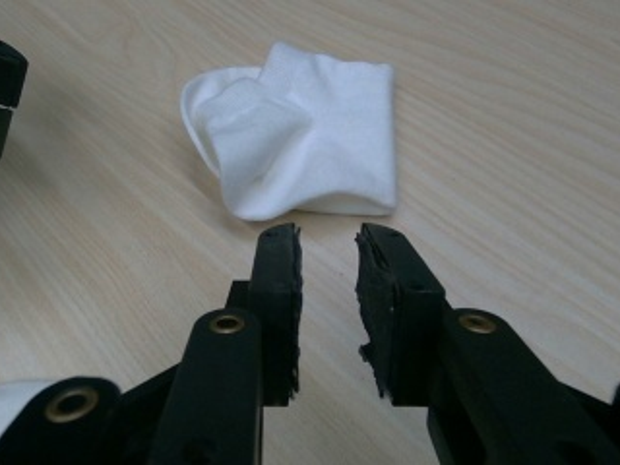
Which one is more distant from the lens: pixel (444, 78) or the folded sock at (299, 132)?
pixel (444, 78)
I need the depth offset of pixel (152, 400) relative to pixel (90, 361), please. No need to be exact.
around -3 inches
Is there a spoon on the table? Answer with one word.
No
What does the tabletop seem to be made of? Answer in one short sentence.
It seems to be made of light wood or a wood-look laminate.
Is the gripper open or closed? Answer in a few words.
It is open.
